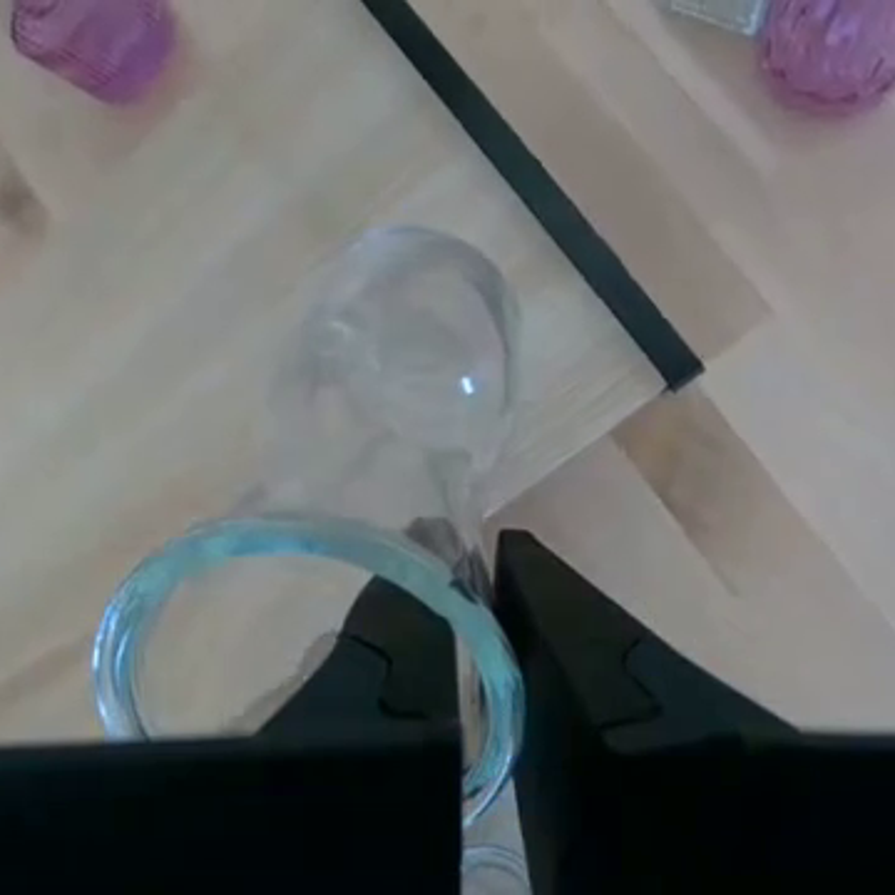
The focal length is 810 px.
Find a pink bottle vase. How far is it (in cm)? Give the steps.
Location: (98, 38)
Edge pixels: (21, 52), (170, 52)
Apparent size = 170 - 21 = 149 px
Physical size ≈ 8.4 cm
Distance = focal length * physical size / apparent size = 810 * 8.4 / 149 = 45.7 cm
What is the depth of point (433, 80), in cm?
25.3
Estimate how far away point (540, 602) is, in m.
0.08
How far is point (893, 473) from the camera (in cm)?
36.8
